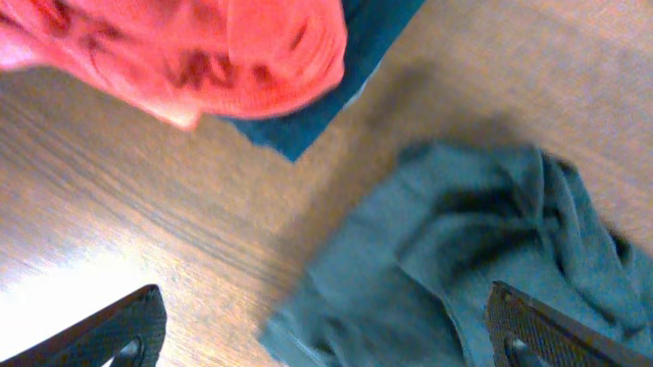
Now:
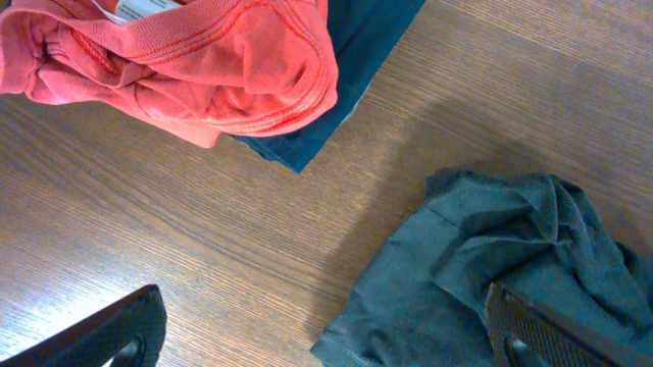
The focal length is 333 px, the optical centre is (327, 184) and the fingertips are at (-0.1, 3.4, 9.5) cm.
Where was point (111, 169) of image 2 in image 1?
[79, 150]
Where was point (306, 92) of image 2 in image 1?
[306, 60]
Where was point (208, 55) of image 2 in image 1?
[185, 8]
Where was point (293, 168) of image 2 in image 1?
[287, 155]
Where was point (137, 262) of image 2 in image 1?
[105, 256]
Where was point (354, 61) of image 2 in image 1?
[366, 26]
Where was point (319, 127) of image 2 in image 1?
[320, 107]
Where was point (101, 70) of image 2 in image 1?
[45, 20]
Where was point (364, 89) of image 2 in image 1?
[377, 63]
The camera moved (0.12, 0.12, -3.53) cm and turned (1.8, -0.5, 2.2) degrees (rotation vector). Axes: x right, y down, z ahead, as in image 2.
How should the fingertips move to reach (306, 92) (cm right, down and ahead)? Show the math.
In image 1: (306, 60)
Lens distortion: small
With the camera's turn undone = (306, 60) rotated by (-1.8, 0.5, -2.2) degrees = (305, 73)
Disparity in y = 73 − 92 = -19 px
Pixels from centre = 73 − 184 = -111 px
Depth = (focal length × move down − pixels from centre × move ahead) ÷ disparity = (333 × 0.12 − (-111) × (-3.53)) ÷ (-19) = (39.96 − 391.83) ÷ (-19) = -351.87 ÷ (-19) = 18.5 cm
Right of the camera = (x − centre x) × depth ÷ focal length = (306 − 327) × 18.5 ÷ 333 = -1.2 cm
Down from the camera = (y − centre y) × depth ÷ focal length = (92 − 184) × 18.5 ÷ 333 = -5.1 cm
Offset = (right, down, depth) − fingertips = (-1.2, -5.1, 18.5) − (-0.1, 3.4, 9.5) = (-1.1, -8.5, 9.0) cm
Would closing now pinch that exact spot? no
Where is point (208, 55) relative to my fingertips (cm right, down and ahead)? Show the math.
In image 1: (185, 8)
Lens distortion: small
With the camera's turn undone = (185, 8) rotated by (-1.8, 0.5, -2.2) degrees = (184, 27)
Disparity in y = 27 − 55 = -28 px
Pixels from centre = 27 − 184 = -157 px
Depth = (focal length × move down − pixels from centre × move ahead) ÷ disparity = (333 × 0.12 − (-157) × (-3.53)) ÷ (-28) = (39.96 − 554.21) ÷ (-28) = -514.25 ÷ (-28) = 18.4 cm
Right of the camera = (x − centre x) × depth ÷ focal length = (208 − 327) × 18.4 ÷ 333 = -6.6 cm
Down from the camera = (y − centre y) × depth ÷ focal length = (55 − 184) × 18.4 ÷ 333 = -7.1 cm
Offset = (right, down, depth) − fingertips = (-6.6, -7.1, 18.4) − (-0.1, 3.4, 9.5) = (-6.5, -10.5, 8.9) cm
Would closing now pinch that exact spot? no
